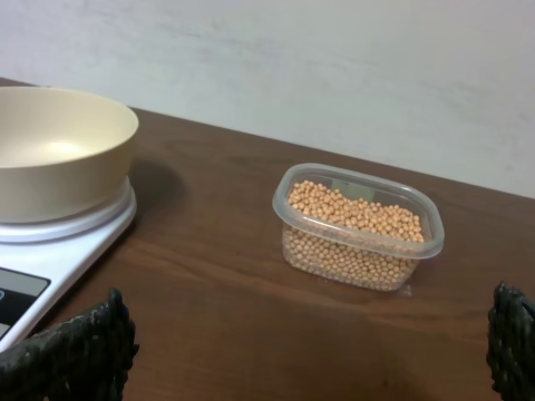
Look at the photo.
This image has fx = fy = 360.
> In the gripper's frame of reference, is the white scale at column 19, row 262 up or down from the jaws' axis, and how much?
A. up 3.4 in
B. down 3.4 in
B. down 3.4 in
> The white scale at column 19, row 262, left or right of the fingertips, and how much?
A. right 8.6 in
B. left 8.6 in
B. left 8.6 in
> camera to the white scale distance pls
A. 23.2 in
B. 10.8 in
B. 10.8 in
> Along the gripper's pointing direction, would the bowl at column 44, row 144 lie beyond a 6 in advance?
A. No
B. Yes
B. Yes
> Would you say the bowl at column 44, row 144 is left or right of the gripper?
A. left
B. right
A. left
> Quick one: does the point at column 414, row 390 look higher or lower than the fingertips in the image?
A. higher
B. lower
B. lower
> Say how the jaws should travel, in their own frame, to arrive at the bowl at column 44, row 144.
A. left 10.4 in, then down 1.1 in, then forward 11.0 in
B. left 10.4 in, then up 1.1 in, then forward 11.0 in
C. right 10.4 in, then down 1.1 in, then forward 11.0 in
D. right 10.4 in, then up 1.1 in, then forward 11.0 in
A. left 10.4 in, then down 1.1 in, then forward 11.0 in
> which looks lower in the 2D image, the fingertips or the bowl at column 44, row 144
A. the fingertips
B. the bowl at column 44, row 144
A. the fingertips
